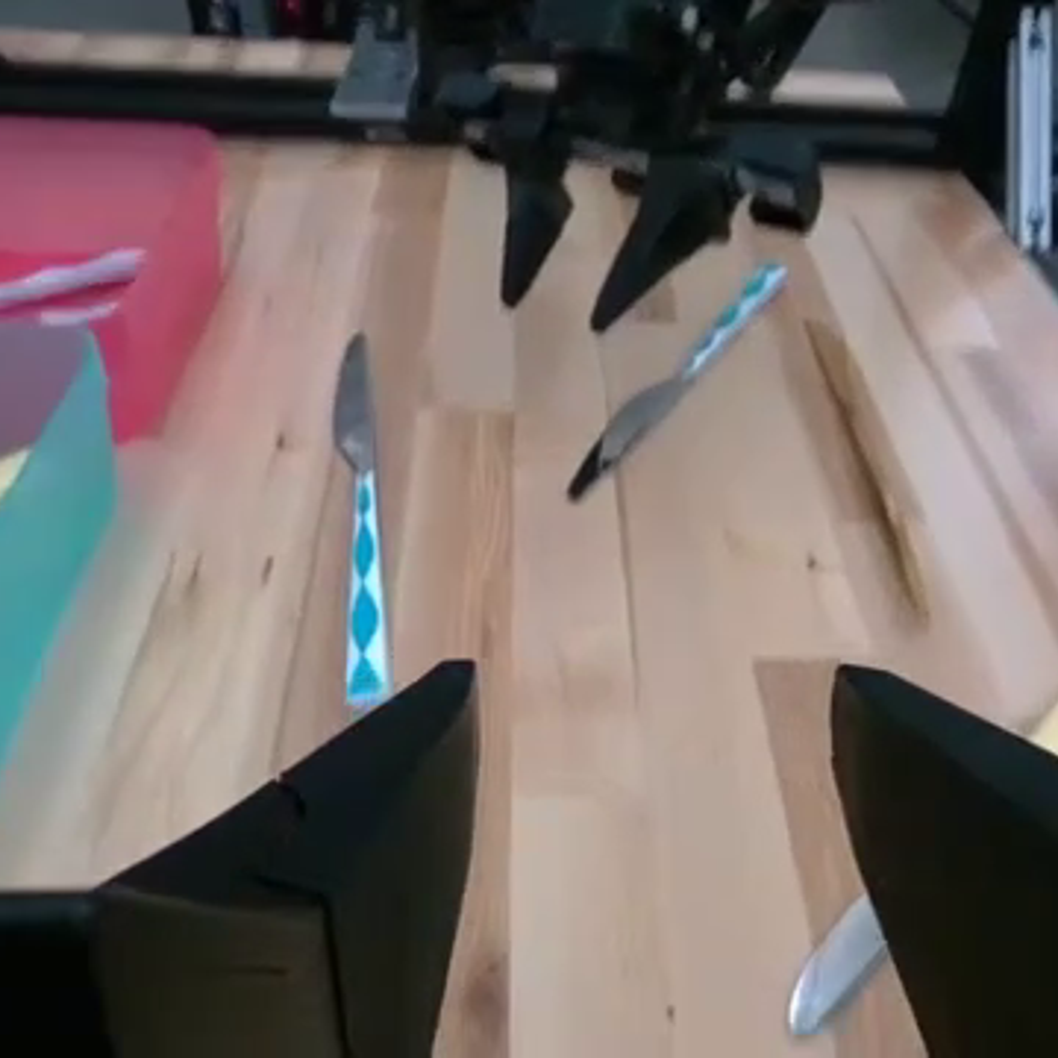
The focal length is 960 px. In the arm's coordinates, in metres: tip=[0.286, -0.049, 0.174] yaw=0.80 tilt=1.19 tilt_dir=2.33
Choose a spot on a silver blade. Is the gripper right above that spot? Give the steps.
Silver blade: at (847, 956)
Where the gripper would land: below the image
Gap right in the image ~ 0.082 m
Gap up in the image ~ 0.049 m
Image right, in the arm's axes = (cos(yaw), sin(yaw)) = (cos(0.80), sin(0.80)) = (0.697, 0.717)
Image up, in the arm's axes = (-sin(yaw), cos(yaw)) = (-0.717, 0.697)
Move = gap right * image right + gap up * image up = 0.082 * (0.697, 0.717) + 0.049 * (-0.717, 0.697) = (0.022, 0.093) m
Target = tip + move = (0.286, -0.049) + (0.022, 0.093) = (0.308, 0.044) m
Length of the move = sqrt(0.022**2 + 0.093**2) = 0.096 m
Lined up (within 0.02 m)? 0.096 >= 0.02, so no
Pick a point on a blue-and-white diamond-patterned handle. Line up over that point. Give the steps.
Blue-and-white diamond-patterned handle: at (365, 674)
Where the gripper would land: below the image
Gap right in the image ~ -0.063 m
Gap up in the image ~ 0.135 m
Image right, in the arm's axes = (cos(yaw), sin(yaw)) = (cos(0.80), sin(0.80)) = (0.697, 0.717)
Image up, in the arm's axes = (-sin(yaw), cos(yaw)) = (-0.717, 0.697)
Move = gap right * image right + gap up * image up = -0.063 * (0.697, 0.717) + 0.135 * (-0.717, 0.697) = (-0.141, 0.049) m
Target = tip + move = (0.286, -0.049) + (-0.141, 0.049) = (0.145, 0.000) m
Length of the move = sqrt((-0.141)**2 + 0.049**2) = 0.149 m
Lined up before the move (within 0.02 m)? 0.149 >= 0.02, so no
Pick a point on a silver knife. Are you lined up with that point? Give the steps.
Silver knife: at (354, 421)
Where the gripper would land: below the image
Gap right in the image ~ -0.091 m
Gap up in the image ~ 0.281 m
Image right, in the arm's axes = (cos(yaw), sin(yaw)) = (cos(0.80), sin(0.80)) = (0.697, 0.717)
Image up, in the arm's axes = (-sin(yaw), cos(yaw)) = (-0.717, 0.697)
Move = gap right * image right + gap up * image up = -0.091 * (0.697, 0.717) + 0.281 * (-0.717, 0.697) = (-0.265, 0.131) m
Target = tip + move = (0.286, -0.049) + (-0.265, 0.131) = (0.021, 0.082) m
Length of the move = sqrt((-0.265)**2 + 0.131**2) = 0.296 m
Lined up (within 0.02 m)? 0.296 >= 0.02, so no
